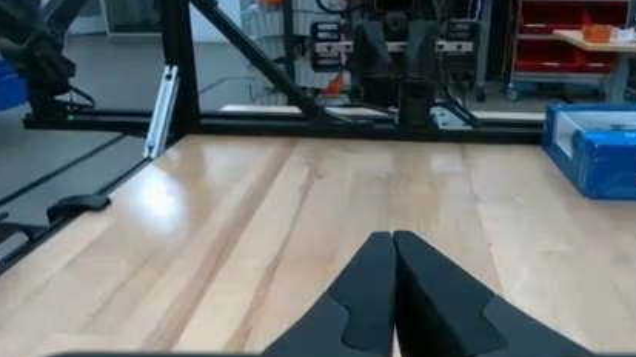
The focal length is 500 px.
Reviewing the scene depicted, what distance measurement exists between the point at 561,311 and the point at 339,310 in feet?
1.16

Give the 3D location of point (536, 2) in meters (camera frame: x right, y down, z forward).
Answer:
(1.682, -1.356, 3.688)

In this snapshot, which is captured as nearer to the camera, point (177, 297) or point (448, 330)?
point (448, 330)

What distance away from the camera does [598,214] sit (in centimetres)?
50.5

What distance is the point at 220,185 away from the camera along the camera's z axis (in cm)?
60.0

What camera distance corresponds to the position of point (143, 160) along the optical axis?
69.0cm

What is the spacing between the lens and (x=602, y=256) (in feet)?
1.41

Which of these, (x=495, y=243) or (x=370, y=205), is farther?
(x=370, y=205)

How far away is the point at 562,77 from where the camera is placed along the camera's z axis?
390.7cm

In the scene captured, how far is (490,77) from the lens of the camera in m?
4.14

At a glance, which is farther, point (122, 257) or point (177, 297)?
point (122, 257)

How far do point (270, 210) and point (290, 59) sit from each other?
2.42 metres

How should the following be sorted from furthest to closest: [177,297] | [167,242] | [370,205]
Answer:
1. [370,205]
2. [167,242]
3. [177,297]

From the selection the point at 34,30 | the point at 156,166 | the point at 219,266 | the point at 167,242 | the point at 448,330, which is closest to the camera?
the point at 448,330

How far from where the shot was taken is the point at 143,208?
0.55 meters

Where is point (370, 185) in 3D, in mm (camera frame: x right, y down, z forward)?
(63, 8, 591)

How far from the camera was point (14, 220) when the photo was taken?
1.519 ft

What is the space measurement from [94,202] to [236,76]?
333.0cm

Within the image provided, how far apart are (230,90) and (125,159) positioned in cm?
286.0

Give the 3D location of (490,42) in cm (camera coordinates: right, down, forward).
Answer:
(143.2, -113.1, 401.4)

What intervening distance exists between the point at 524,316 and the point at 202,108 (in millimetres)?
834

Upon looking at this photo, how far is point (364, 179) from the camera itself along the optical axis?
0.61 meters

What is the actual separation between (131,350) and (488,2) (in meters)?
4.12
